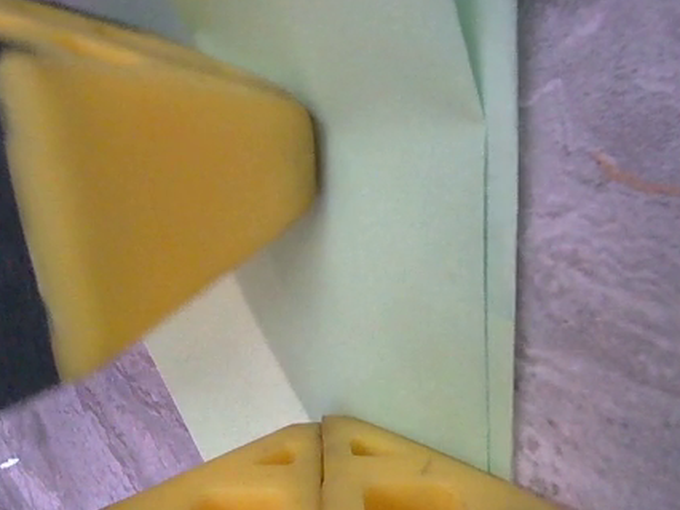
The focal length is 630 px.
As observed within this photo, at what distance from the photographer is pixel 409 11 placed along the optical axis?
0.220 ft

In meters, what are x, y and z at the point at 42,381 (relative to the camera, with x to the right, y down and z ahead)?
(-0.032, 0.014, 0.067)

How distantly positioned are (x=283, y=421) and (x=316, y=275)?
0.03m

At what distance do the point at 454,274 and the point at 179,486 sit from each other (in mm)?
40

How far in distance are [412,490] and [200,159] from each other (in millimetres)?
45

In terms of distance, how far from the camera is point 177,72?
67 mm

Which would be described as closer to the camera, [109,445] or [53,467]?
[109,445]

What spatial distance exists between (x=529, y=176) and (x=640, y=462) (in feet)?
0.10

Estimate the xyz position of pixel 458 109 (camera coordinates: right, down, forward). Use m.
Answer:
(0.013, -0.016, 0.068)

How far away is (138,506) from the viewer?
0.225 feet

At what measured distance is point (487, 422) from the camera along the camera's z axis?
0.08 m

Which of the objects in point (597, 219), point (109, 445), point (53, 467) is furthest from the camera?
point (53, 467)

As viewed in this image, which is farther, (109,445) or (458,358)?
(109,445)

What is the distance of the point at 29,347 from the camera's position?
2.58 inches

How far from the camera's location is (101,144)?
0.201 feet

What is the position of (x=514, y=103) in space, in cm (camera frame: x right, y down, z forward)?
(1.8, -1.6, 6.4)

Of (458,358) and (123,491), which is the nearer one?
(458,358)

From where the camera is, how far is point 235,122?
7.2 centimetres

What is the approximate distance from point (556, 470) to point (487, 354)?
0.049 ft

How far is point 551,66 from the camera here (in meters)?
0.06

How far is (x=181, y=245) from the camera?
2.79 inches

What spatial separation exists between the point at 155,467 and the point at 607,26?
0.13m

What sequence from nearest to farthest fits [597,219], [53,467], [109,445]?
[597,219]
[109,445]
[53,467]
